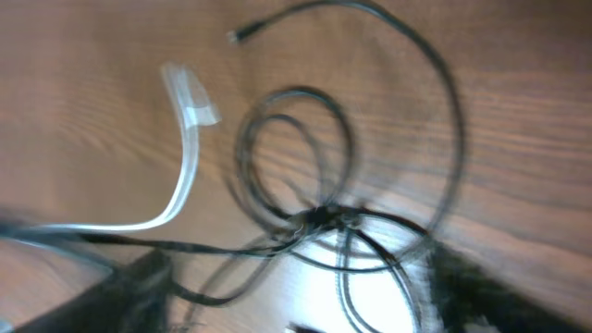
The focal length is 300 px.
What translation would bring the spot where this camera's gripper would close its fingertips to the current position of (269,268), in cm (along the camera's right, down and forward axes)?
(-2.4, 6.9, 20.7)

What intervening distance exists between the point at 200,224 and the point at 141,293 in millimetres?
278

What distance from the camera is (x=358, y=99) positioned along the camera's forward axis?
0.793ft

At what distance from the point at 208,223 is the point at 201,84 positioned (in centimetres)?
15.2

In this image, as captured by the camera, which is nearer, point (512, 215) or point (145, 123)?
point (512, 215)

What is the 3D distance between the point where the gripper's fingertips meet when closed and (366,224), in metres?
0.166

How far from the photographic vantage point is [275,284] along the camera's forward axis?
0.300m

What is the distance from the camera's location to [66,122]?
1.518ft

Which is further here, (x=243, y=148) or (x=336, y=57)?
(x=243, y=148)

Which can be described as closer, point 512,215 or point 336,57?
point 512,215

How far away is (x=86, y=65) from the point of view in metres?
0.421

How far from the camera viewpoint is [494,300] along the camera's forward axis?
2.49 inches

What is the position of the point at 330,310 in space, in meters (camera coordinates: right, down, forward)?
(0.034, 0.133, 0.274)

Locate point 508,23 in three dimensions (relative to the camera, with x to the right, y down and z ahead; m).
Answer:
(0.138, -0.091, 0.190)

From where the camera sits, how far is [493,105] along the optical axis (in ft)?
0.651

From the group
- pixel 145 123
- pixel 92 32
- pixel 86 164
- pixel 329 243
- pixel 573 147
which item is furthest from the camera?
pixel 86 164

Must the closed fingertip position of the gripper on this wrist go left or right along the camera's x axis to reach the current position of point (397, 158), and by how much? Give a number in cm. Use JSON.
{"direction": "right", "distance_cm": 8.1}

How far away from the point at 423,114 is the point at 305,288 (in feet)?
0.612

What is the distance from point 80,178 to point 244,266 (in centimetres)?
32.4

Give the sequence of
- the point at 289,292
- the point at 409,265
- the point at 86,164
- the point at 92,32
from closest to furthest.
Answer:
the point at 409,265
the point at 289,292
the point at 92,32
the point at 86,164

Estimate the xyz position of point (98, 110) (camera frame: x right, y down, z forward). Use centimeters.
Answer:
(-27.3, -7.6, 41.7)

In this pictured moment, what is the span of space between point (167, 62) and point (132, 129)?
0.343ft

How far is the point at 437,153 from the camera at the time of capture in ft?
0.715

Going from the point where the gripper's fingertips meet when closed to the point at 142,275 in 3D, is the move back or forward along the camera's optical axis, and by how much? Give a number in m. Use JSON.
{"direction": "back", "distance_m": 0.019}

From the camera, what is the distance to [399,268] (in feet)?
0.787

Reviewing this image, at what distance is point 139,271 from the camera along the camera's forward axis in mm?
76

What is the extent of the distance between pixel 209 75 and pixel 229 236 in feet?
0.565
